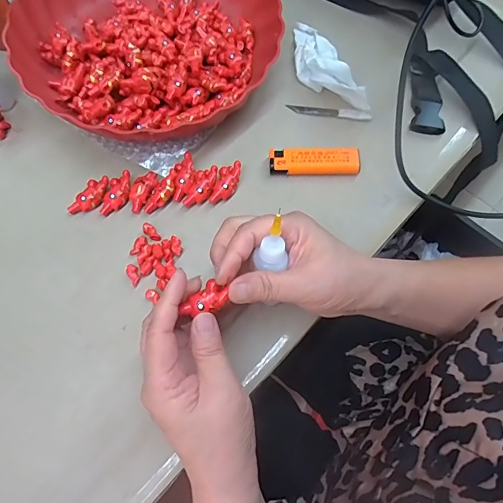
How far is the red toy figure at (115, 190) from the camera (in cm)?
36.0
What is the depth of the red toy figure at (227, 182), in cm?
36.2
